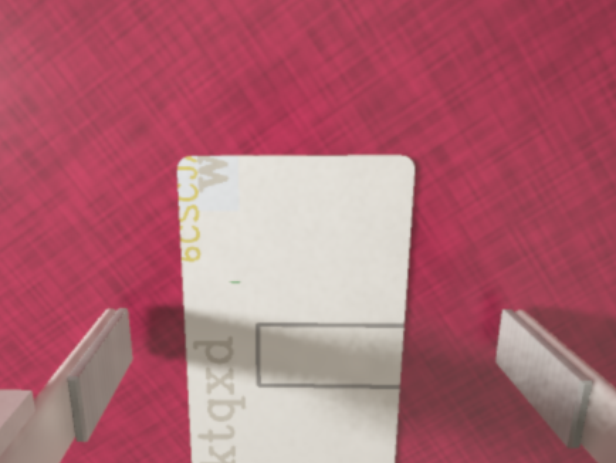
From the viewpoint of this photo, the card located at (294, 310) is 99 mm away.
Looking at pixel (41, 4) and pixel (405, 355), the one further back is pixel (405, 355).
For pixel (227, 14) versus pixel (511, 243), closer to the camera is pixel (227, 14).
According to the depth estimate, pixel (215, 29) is 79 mm from the camera.
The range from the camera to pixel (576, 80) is 89 mm.
